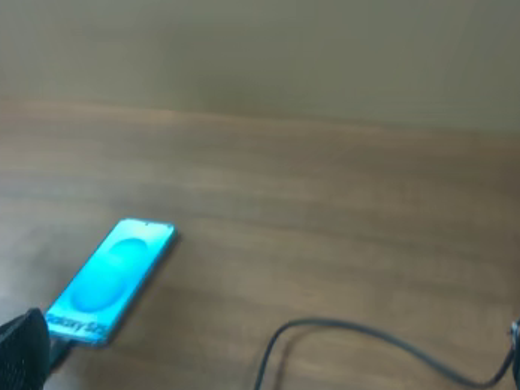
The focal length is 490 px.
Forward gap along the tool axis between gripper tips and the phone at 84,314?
About 24.9 cm.
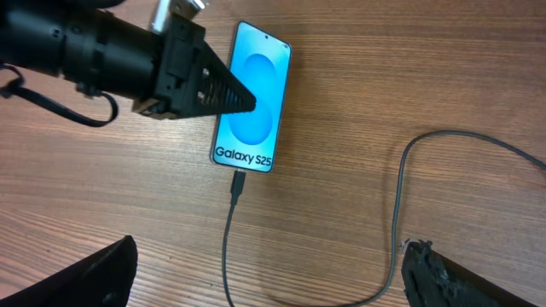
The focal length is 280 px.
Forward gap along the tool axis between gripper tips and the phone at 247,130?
About 19.5 cm.
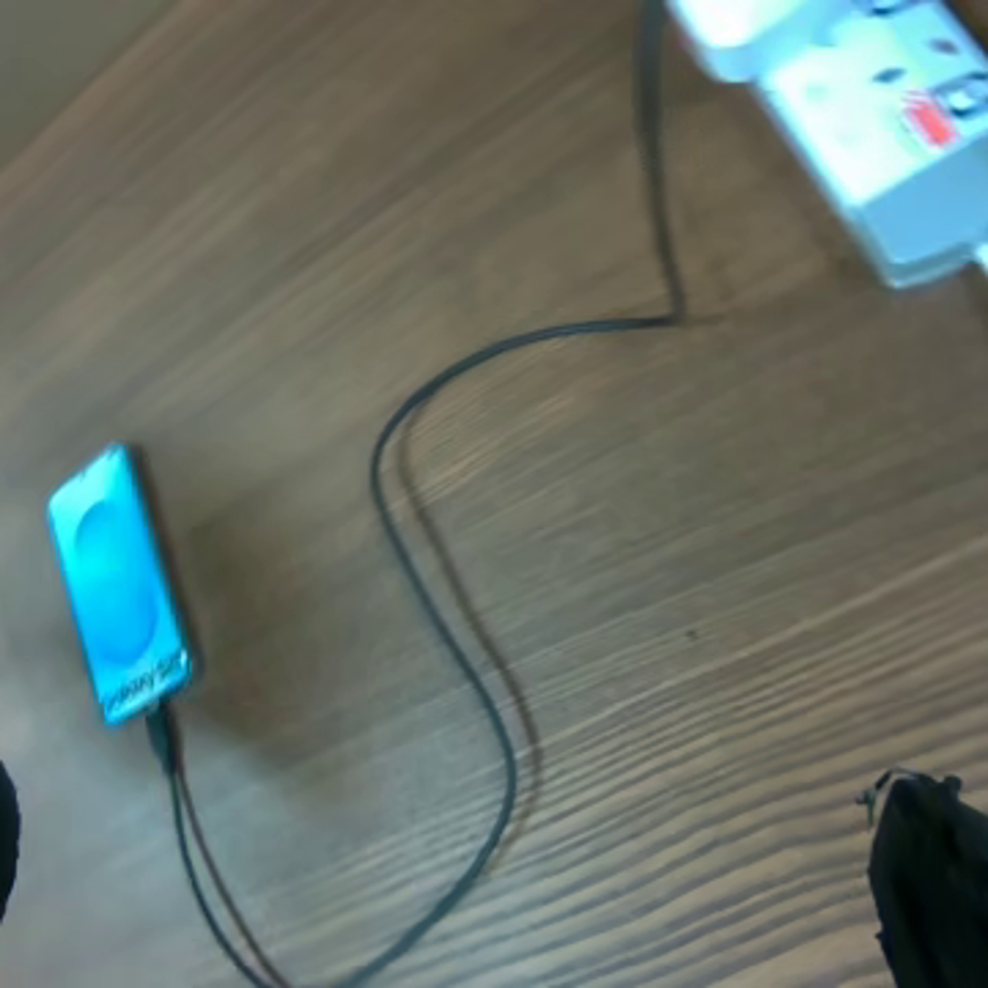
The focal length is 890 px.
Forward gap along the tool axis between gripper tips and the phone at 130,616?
About 33.2 cm.
